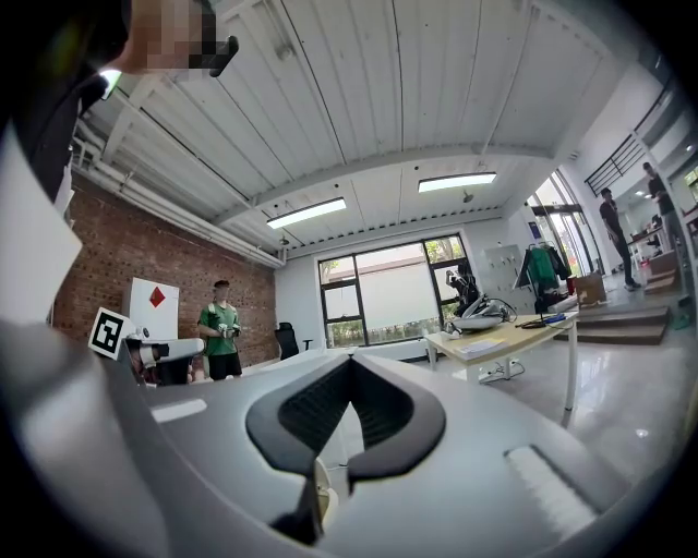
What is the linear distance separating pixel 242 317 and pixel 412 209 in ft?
12.485

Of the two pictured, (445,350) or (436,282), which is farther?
(436,282)

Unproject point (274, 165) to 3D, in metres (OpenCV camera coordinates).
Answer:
(-0.947, -1.294, 1.623)

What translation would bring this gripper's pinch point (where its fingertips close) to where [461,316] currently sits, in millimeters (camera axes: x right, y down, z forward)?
(941, 316, 1147)

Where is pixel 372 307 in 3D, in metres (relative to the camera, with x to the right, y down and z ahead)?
(0.400, 0.742, 3.540)

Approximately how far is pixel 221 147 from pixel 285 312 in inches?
129.71

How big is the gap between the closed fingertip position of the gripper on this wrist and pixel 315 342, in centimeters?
365.3

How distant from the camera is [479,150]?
4.946 feet

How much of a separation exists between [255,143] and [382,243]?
2.949 m

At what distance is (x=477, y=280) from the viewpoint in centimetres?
297.9

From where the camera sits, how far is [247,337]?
2.606 metres

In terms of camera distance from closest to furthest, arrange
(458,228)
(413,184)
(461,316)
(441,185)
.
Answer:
(461,316) < (441,185) < (413,184) < (458,228)

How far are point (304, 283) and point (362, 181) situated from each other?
2.523m

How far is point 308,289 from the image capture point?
3.650 metres

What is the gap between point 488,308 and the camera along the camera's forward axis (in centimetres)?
110.5

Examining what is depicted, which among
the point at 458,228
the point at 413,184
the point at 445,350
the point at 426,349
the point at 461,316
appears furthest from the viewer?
the point at 458,228

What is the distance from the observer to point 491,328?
1118 millimetres

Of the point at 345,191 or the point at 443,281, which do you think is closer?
the point at 345,191

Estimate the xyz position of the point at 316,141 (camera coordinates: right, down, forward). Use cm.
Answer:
(-40.1, -142.6, 145.2)

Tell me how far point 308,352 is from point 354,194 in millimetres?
2266

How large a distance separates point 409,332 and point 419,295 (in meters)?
0.821

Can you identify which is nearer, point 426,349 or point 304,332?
point 426,349

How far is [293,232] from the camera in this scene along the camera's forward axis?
3166 millimetres

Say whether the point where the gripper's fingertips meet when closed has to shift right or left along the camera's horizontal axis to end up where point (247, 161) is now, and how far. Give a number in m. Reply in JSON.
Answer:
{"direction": "left", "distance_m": 1.226}

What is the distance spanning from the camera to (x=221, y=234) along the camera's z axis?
207.5 centimetres

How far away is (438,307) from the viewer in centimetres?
322.1

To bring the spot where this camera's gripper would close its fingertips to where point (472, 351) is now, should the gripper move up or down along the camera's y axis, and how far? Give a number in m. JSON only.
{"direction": "down", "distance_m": 0.357}
